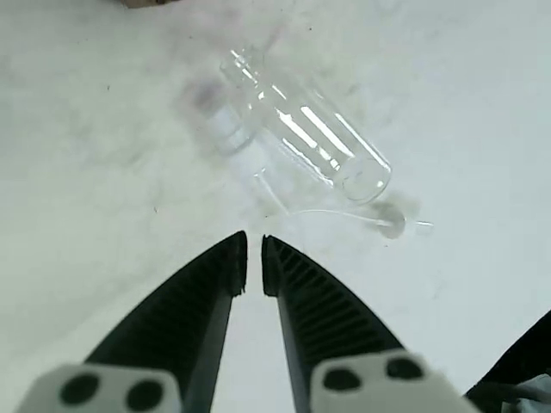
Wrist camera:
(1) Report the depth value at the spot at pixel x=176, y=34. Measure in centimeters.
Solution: 18 centimeters
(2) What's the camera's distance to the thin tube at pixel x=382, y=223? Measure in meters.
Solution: 0.28 meters
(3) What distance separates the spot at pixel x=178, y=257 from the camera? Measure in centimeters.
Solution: 22 centimeters
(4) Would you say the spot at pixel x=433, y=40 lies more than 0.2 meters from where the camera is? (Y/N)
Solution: Y
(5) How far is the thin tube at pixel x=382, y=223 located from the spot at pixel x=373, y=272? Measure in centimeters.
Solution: 4 centimeters
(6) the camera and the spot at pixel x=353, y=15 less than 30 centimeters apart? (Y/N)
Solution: Y
